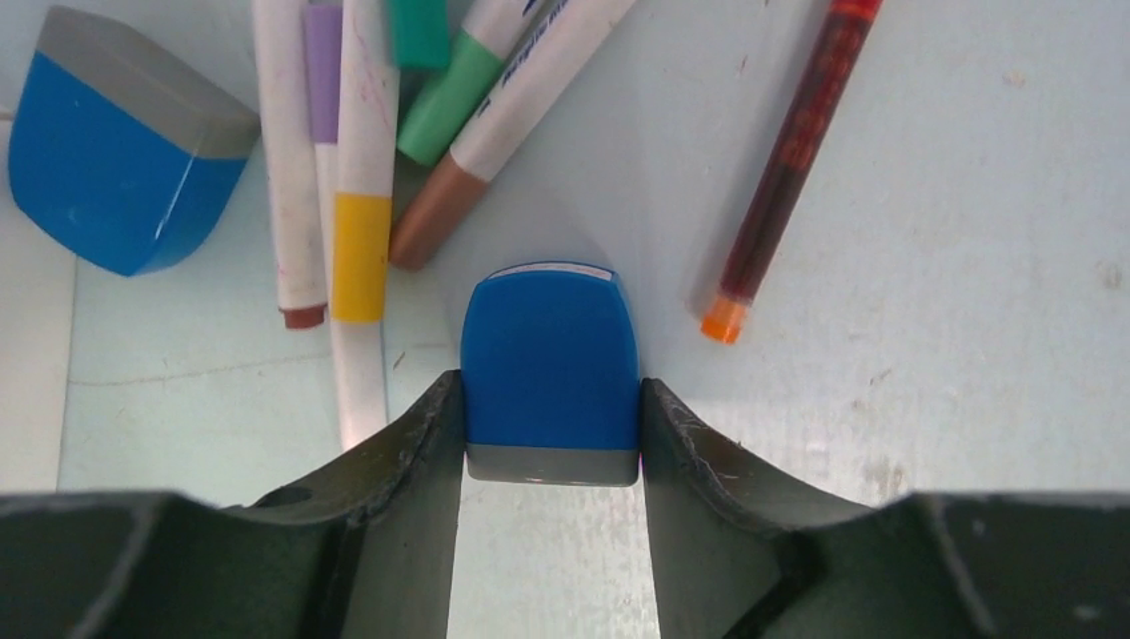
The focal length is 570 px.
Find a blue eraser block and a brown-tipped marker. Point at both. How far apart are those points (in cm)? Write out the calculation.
Blue eraser block: pixel (551, 358), depth ~ 13.3 cm
Brown-tipped marker: pixel (453, 192), depth ~ 13.5 cm
Gap across the image ~ 4.5 cm
Depth gap = 13.5 - 13.3 = 0.2 cm
Distance = sqrt(gap across the image**2 + depth gap**2) = sqrt(4.5**2 + 0.2**2) = 4.5 cm
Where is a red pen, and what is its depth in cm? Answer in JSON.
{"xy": [750, 252], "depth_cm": 13.4}
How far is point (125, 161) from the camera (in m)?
0.131
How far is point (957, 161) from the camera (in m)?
0.130
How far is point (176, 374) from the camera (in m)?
0.169
